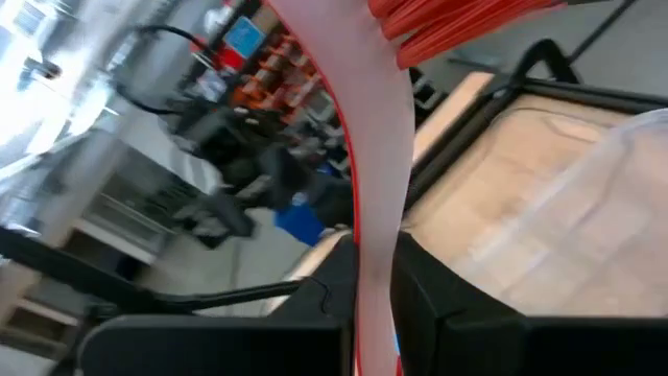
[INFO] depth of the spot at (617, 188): 28.2cm
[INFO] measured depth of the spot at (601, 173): 27.2cm
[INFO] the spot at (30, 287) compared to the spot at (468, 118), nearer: the spot at (468, 118)
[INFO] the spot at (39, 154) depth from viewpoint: 401.0cm
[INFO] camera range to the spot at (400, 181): 9.7cm
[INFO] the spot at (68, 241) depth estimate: 448.8cm
